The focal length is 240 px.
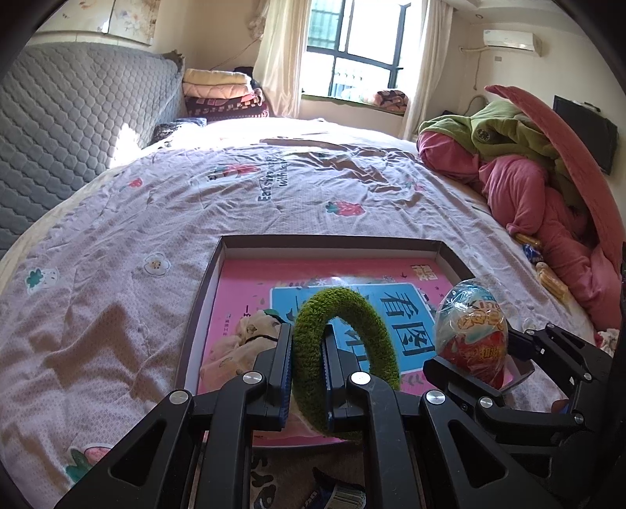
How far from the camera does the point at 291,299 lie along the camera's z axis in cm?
24.3

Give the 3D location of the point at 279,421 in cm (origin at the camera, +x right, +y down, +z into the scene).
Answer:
(-0.9, 4.8, 6.5)

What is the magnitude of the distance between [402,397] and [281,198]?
0.398m

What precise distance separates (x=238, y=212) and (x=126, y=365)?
0.281 m

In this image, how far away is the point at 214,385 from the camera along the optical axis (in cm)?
12.7

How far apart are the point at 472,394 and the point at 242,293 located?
0.721 feet

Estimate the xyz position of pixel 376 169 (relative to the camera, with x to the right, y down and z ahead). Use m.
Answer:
(0.190, -0.278, 0.619)

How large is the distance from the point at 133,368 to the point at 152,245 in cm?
17.2

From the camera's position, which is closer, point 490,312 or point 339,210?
point 490,312

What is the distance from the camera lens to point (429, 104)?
88.72 inches

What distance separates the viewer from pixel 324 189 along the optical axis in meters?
0.468

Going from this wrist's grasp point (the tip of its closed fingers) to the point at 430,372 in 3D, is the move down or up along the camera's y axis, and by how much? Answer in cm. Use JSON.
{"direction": "down", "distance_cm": 2.7}

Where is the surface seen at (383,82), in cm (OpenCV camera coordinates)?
(108.1, -271.9, 263.4)

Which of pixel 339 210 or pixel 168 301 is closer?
pixel 168 301

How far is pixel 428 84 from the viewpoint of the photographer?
78.26 inches

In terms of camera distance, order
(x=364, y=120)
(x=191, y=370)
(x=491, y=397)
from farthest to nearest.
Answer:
(x=364, y=120), (x=191, y=370), (x=491, y=397)

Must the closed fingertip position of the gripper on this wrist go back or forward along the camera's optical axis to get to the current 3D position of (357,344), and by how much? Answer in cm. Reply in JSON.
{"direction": "forward", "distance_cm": 7.2}

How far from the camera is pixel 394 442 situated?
49 millimetres

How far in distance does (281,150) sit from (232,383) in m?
0.700

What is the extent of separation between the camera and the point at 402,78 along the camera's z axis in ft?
7.852

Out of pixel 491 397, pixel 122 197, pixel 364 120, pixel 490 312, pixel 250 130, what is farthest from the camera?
pixel 364 120

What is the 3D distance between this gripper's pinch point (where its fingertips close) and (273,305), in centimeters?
11.1

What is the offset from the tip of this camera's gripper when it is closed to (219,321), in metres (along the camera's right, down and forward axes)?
(-0.083, 0.015, 0.080)

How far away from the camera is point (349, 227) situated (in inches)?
14.78

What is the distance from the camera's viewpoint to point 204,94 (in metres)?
1.272

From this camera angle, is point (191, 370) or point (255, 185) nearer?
point (191, 370)

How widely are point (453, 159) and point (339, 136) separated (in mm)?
524
